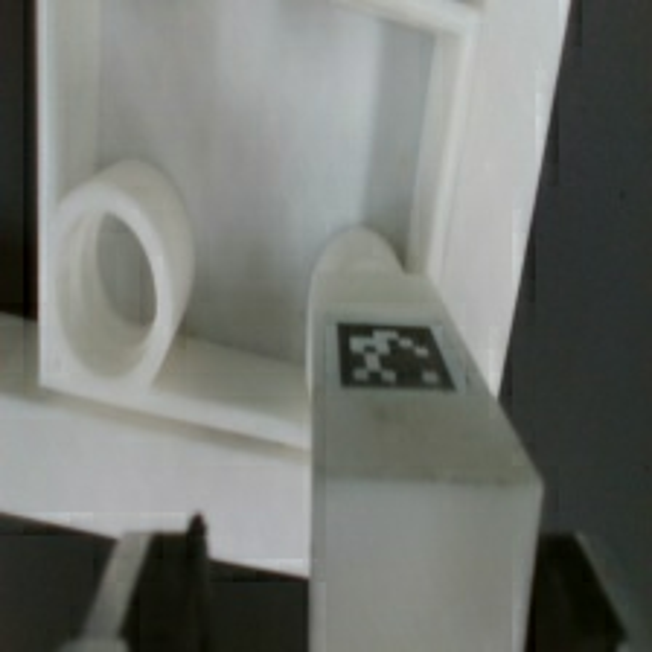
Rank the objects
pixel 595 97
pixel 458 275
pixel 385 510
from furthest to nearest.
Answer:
pixel 595 97 > pixel 458 275 > pixel 385 510

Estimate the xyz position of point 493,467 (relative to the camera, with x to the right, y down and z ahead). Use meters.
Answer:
(0.024, 0.012, 0.068)

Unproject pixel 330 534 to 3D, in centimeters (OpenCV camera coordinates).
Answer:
(0.0, 1.7, 6.5)

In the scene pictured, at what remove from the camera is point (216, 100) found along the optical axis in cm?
13.7

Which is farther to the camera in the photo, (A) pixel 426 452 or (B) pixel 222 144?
(B) pixel 222 144

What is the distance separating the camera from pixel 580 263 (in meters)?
0.154

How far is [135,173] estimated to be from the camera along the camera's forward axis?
129 millimetres

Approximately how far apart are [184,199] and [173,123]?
0.013 meters

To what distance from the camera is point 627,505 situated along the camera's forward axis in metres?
0.172

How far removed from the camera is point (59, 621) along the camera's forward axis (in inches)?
6.52

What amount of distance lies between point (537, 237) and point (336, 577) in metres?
0.114

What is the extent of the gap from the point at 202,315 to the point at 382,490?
9.8cm

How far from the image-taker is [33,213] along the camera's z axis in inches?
5.51

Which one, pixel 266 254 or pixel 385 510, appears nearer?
pixel 385 510

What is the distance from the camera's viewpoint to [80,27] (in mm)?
120

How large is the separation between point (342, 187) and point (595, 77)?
0.081 m

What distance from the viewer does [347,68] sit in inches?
5.43

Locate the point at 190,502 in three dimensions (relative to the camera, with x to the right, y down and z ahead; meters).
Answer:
(-0.039, 0.028, 0.129)

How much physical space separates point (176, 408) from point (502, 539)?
8.9 centimetres

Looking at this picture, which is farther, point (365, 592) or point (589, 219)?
point (589, 219)

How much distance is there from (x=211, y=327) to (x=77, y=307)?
0.126 feet

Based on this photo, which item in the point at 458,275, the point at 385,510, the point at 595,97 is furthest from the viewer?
the point at 595,97

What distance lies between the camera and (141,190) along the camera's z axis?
124mm
